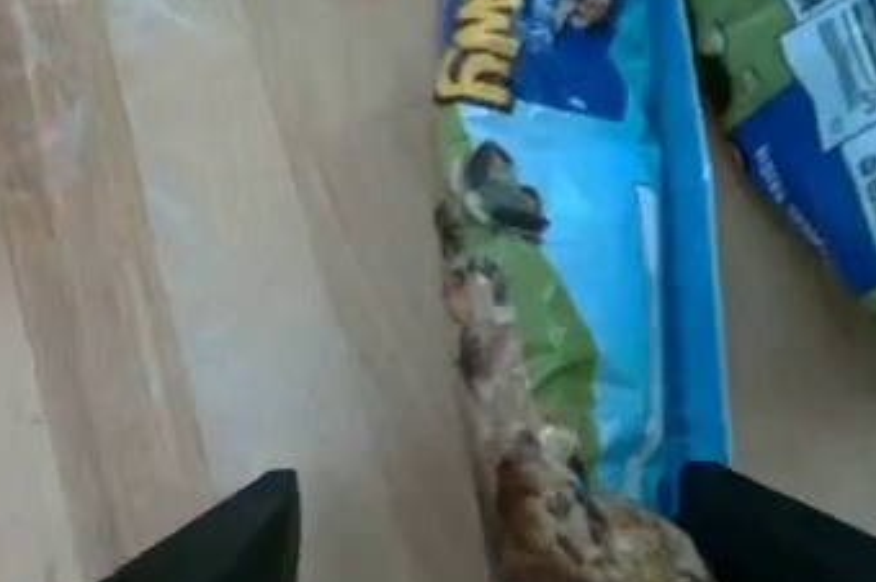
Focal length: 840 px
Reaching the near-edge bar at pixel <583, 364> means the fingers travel 0.01 m to the right, 0.02 m up and 0.01 m back.
